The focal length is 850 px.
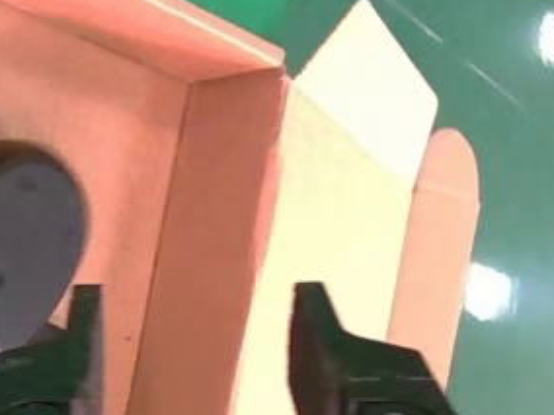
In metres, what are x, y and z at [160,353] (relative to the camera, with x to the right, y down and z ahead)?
(-0.047, 0.059, 0.336)

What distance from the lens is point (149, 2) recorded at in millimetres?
274

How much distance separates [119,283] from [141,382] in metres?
0.046

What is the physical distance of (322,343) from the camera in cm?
14.1

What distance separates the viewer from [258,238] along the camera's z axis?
1.074 feet

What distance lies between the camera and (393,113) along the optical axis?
437 millimetres

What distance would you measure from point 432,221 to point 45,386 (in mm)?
366

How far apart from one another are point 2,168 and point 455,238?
11.56 inches

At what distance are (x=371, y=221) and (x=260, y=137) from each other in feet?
0.384

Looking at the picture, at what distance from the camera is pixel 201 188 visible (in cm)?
33.4

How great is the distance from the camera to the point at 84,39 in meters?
0.305

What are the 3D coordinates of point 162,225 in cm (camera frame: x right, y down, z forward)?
(-4.6, 0.7, 33.7)

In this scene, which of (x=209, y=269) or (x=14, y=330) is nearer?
(x=14, y=330)

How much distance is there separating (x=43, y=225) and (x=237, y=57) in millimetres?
95

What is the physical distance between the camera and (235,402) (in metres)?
0.330

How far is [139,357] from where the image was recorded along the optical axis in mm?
340

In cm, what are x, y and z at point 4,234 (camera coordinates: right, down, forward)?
(-8.6, 0.8, 26.2)

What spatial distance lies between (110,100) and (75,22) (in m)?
0.034

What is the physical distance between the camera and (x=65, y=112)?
30.0cm
